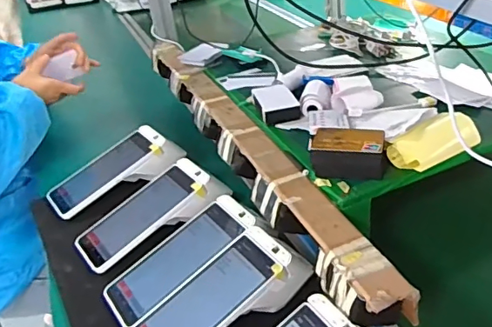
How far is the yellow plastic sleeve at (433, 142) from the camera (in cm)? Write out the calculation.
Edge pixels: (389, 162), (474, 122)
Physical size ≈ 12.2 cm
Apparent size = sqrt((474 - 389)^2 + (162 - 122)^2) = 94 px
Focal length ≈ 500 px
Depth = focal length * physical size / apparent size = 500 * 12.2 / 94 = 64.9 cm
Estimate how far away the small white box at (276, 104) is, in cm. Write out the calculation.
Edge pixels: (257, 108), (296, 97)
Physical size ≈ 6.2 cm
Apparent size = sqrt((296 - 257)^2 + (108 - 97)^2) = 41 px
Depth = focal length * physical size / apparent size = 500 * 6.2 / 41 = 75.6 cm
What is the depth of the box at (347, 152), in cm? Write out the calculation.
Edge pixels: (308, 154), (385, 154)
Physical size ≈ 9.6 cm
Apparent size = 385 - 308 = 77 px
Depth = focal length * physical size / apparent size = 500 * 9.6 / 77 = 62.3 cm
